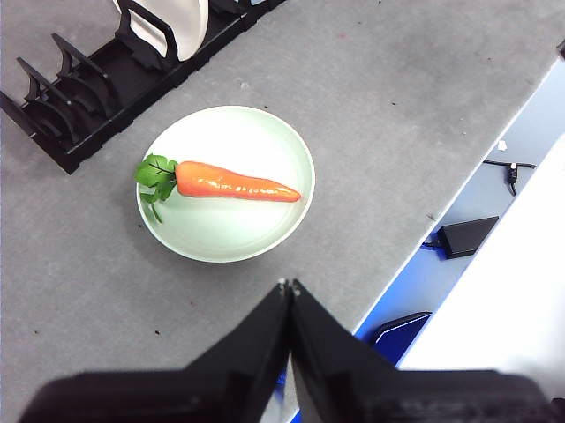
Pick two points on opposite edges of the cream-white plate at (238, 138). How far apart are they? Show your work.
Physical span ≈ 19.2 cm
Edges: (204, 261), (249, 108)
Span in the image = √((249 - 204)² + (261 - 108)²) = 159 px
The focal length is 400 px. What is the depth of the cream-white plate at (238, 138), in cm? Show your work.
Depth = focal length × physical span / span in the image = 400 × 19.2 / 159 = 48.3 cm
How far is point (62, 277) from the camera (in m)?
0.437
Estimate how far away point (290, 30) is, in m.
0.577
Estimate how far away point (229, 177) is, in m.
0.460
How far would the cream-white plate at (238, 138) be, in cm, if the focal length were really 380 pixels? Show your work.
Depth = focal length × physical span / span in the image = 380 × 19.2 / 159 = 45.9 cm
